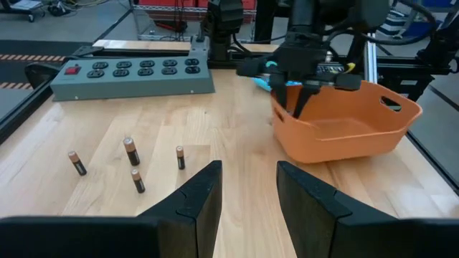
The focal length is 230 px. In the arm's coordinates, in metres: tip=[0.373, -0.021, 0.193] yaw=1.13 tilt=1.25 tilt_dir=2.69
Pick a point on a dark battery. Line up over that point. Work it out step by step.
Dark battery: at (128, 142)
Where the gripper would land: below the image
Offset right in the image ≈ -0.157 m
Offset up in the image ≈ 0.177 m
Image right, in the arm's axes = (cos(yaw), sin(yaw)) = (cos(1.13), sin(1.13)) = (0.427, 0.904)
Image up, in the arm's axes = (-sin(yaw), cos(yaw)) = (-0.904, 0.427)
Move = offset right · image right + offset up · image up = -0.157 · (0.427, 0.904) + 0.177 · (-0.904, 0.427) = (-0.227, -0.066) m
Goal = tip + move = (0.373, -0.021) + (-0.227, -0.066) = (0.146, -0.087) m
Distance to move = √((-0.227)² + (-0.066)²) = 0.236 m
Lined up before moving (within 0.02 m)? 0.236 ≥ 0.02, so no
